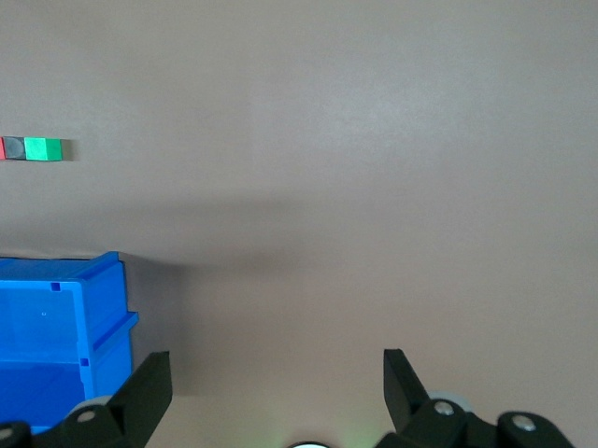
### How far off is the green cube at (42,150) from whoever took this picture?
0.563 meters.

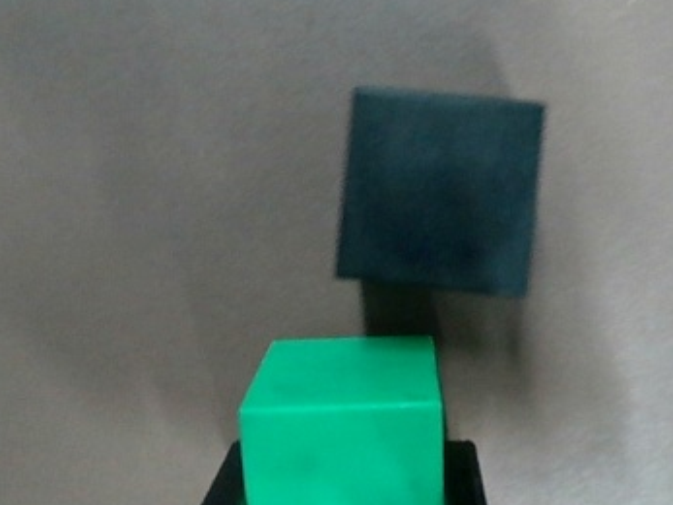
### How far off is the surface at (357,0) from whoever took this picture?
0.163 meters.

